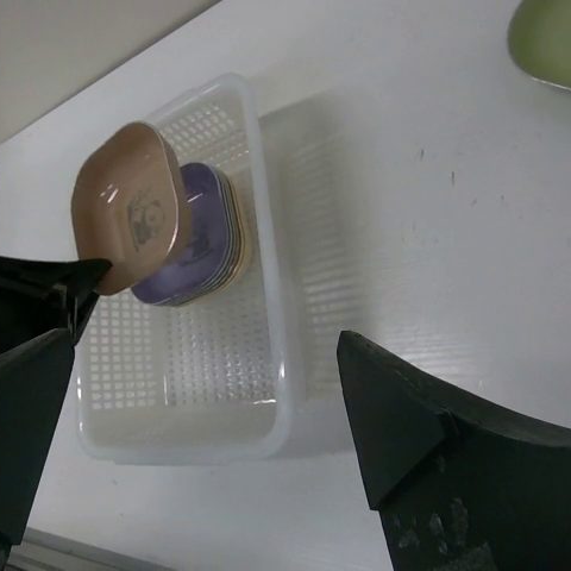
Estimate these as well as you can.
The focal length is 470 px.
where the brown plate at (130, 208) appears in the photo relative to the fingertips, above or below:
above
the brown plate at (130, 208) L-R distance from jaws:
left: 8.2 cm
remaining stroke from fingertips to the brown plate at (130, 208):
25.7 cm
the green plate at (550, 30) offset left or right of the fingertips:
right: 26.6 cm
